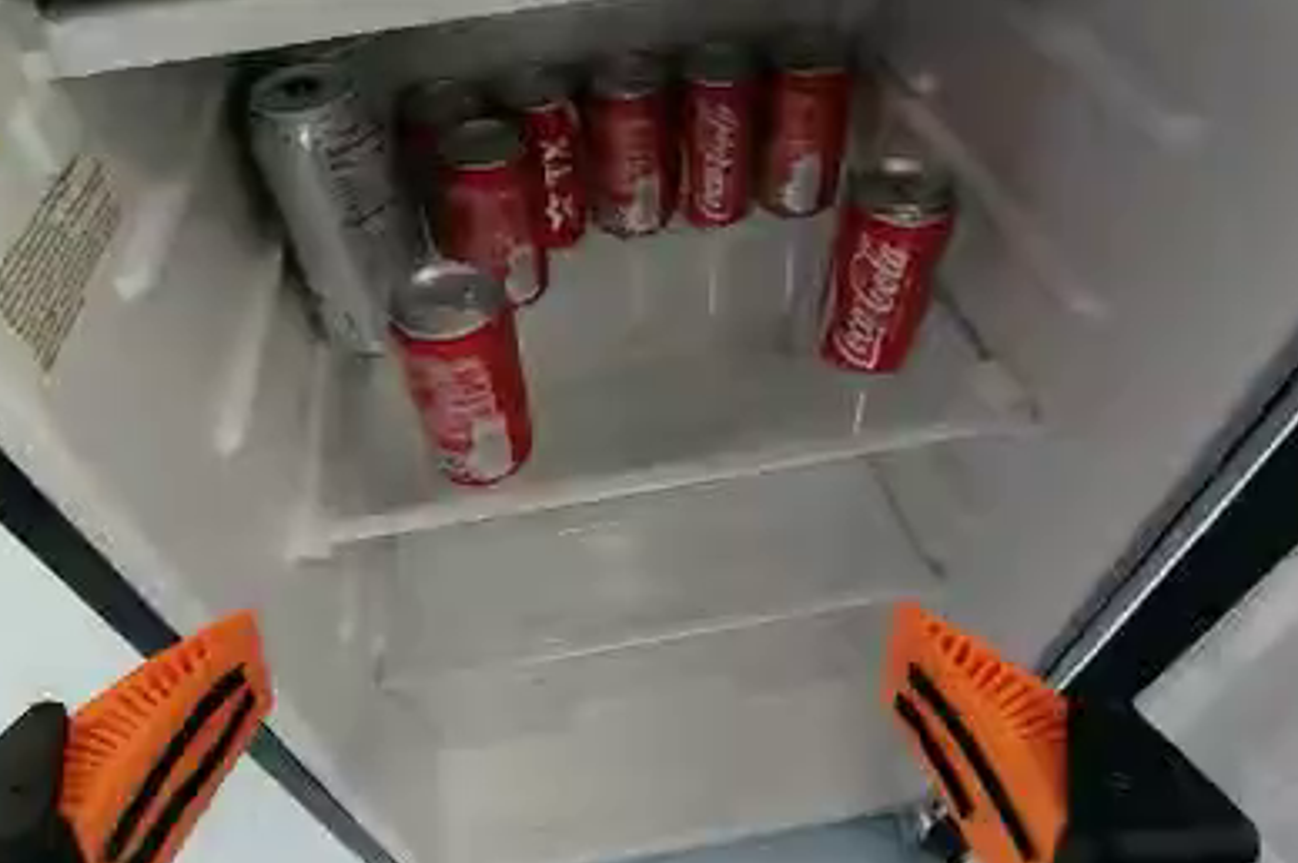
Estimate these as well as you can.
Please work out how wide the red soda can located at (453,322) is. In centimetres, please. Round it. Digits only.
5
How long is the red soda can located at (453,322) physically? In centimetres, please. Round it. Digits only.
11
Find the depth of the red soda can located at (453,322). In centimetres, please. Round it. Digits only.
36
